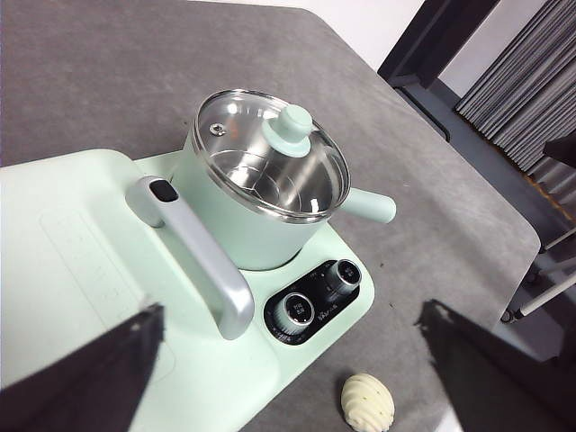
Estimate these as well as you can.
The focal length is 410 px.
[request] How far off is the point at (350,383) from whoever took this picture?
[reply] 40.9 centimetres
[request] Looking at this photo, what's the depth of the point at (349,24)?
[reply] 125.9 centimetres
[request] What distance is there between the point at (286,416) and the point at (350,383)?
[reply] 7.1 centimetres
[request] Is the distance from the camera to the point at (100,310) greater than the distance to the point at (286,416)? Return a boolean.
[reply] False
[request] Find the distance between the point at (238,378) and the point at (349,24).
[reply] 121.5 centimetres
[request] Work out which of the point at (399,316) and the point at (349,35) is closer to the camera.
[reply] The point at (399,316)
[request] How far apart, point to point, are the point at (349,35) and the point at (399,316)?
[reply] 104.5 centimetres
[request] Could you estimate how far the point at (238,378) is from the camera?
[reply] 28.9 centimetres
